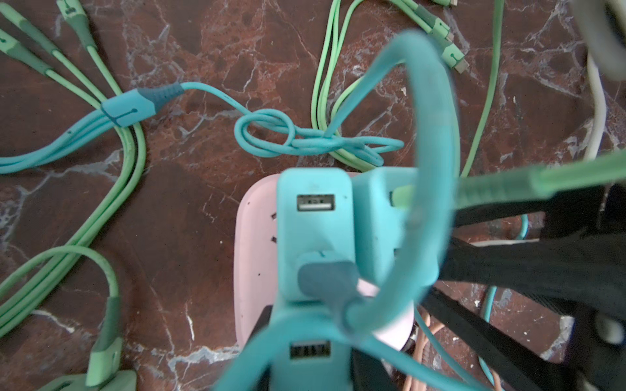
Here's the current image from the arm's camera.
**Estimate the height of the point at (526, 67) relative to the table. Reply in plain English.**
It's 0.000 m up.

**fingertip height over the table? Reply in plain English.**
The drop is 0.049 m.

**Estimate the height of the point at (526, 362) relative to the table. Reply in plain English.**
Its height is 0.075 m.

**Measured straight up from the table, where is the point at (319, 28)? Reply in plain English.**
It's 0.000 m up.

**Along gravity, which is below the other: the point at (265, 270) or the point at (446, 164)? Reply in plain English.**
The point at (265, 270) is lower.

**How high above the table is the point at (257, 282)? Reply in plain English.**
It's 0.031 m up.

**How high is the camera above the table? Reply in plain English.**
It's 0.147 m up.

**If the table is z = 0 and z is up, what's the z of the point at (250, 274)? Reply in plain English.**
It's 0.031 m up.

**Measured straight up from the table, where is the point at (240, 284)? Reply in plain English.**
It's 0.030 m up.

